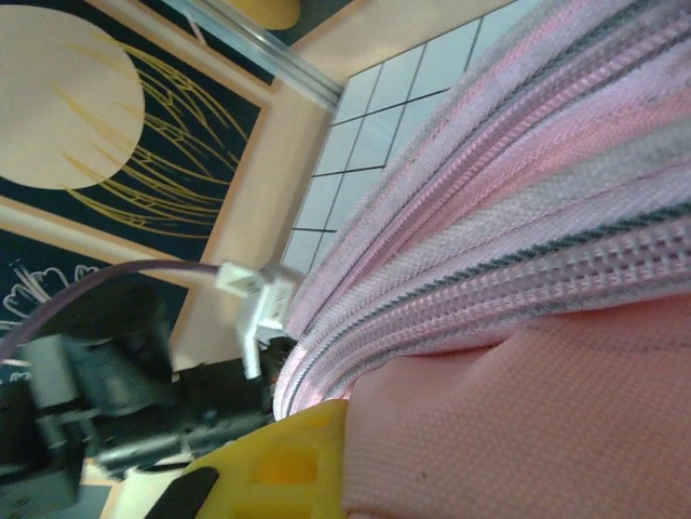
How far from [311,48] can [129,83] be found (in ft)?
0.994

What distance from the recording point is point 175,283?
0.728 meters

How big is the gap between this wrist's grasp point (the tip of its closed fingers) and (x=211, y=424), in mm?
216

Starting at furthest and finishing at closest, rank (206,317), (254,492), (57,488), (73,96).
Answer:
(206,317), (73,96), (57,488), (254,492)

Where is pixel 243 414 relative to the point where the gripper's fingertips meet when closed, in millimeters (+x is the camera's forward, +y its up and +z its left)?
(191, -66, 70)

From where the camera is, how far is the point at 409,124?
0.582 meters

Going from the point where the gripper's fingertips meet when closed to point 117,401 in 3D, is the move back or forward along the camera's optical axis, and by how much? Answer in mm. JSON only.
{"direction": "forward", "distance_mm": 148}

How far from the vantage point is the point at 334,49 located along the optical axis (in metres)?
0.713

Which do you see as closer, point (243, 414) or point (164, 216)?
point (243, 414)

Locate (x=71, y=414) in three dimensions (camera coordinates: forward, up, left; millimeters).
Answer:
(241, -86, 156)

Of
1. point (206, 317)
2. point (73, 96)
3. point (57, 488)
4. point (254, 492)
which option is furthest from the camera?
point (206, 317)

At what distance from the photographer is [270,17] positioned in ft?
2.274

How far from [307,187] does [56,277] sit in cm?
41.9

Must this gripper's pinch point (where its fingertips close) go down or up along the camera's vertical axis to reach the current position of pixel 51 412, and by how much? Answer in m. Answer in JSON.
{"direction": "down", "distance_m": 0.049}

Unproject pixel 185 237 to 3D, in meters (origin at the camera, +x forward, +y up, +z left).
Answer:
(0.729, 0.046, 0.274)

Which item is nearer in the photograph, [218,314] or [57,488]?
[57,488]

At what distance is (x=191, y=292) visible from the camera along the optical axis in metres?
0.744

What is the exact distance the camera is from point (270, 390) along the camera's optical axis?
290 millimetres

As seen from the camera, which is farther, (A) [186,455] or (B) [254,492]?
(A) [186,455]

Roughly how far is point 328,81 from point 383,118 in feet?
0.786

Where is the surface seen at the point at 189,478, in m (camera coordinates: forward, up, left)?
(0.061, -0.031, 0.023)

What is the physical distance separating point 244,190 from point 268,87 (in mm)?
196

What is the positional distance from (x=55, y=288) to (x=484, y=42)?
27.03 inches

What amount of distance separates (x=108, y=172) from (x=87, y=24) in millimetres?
213

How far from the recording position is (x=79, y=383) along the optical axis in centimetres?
23.3

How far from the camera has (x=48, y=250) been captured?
624mm

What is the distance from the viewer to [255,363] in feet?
0.969
